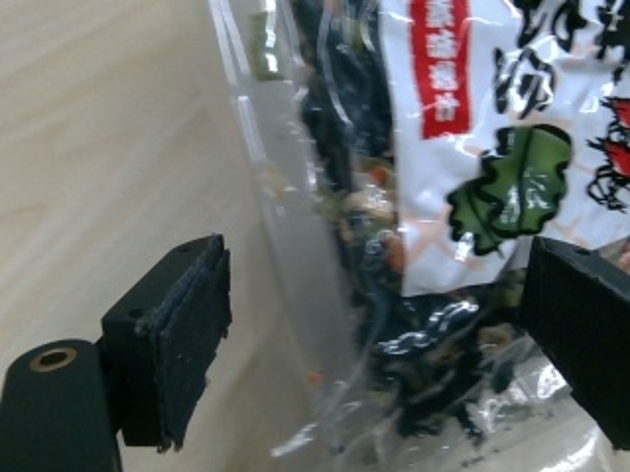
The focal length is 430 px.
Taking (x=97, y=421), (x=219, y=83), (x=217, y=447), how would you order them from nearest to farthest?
1. (x=97, y=421)
2. (x=217, y=447)
3. (x=219, y=83)

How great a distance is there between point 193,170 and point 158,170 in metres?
0.01

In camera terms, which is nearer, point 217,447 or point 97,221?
point 217,447

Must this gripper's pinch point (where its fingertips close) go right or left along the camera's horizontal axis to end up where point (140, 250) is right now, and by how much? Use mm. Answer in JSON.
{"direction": "left", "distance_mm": 72}

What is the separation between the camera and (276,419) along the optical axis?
0.12 metres

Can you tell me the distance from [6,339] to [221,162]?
8.6 cm

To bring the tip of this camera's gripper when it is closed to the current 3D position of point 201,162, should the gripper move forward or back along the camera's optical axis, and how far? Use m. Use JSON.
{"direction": "forward", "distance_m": 0.049}

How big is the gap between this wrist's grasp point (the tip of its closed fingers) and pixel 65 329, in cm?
9.0

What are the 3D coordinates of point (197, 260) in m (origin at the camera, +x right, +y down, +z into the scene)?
(-0.022, 0.005, 0.084)

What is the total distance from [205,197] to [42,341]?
6.5 cm

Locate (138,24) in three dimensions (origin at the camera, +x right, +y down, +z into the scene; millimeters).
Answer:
(-79, -95, 196)

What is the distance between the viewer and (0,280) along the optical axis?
0.13m

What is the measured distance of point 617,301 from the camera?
0.07m

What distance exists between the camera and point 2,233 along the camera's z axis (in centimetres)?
13.7

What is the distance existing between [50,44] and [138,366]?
6.81 inches

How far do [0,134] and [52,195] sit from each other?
0.03m

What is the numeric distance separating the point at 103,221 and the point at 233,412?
2.97 inches

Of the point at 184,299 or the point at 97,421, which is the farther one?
the point at 184,299

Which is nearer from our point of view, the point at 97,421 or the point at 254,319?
the point at 97,421

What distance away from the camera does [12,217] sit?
0.460ft

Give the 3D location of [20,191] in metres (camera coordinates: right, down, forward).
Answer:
(-0.097, -0.015, 0.145)

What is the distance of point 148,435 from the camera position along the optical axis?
0.222ft

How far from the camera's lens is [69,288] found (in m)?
0.13

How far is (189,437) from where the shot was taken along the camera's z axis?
0.12 m

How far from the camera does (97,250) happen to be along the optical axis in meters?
0.14

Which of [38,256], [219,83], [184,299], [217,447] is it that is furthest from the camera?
[219,83]

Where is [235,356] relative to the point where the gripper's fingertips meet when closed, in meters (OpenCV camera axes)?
(-0.039, 0.028, 0.015)
